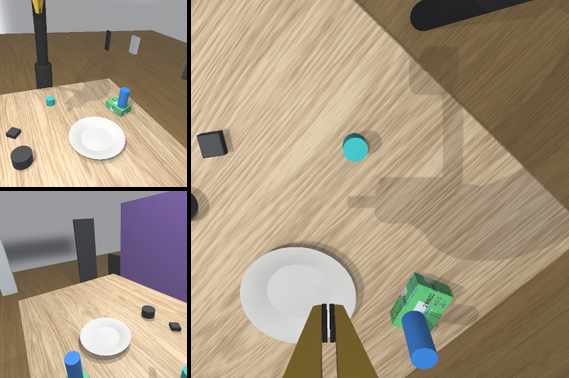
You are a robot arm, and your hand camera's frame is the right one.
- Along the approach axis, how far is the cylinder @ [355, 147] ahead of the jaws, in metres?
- 0.298 metres.
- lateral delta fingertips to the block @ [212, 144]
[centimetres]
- Left by 14.3 centimetres.
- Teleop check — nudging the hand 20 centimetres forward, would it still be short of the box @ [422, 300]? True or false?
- True.
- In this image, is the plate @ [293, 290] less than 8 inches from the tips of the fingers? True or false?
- False.
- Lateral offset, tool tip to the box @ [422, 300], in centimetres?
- Right by 14.0 centimetres.
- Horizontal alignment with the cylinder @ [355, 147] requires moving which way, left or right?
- Right.
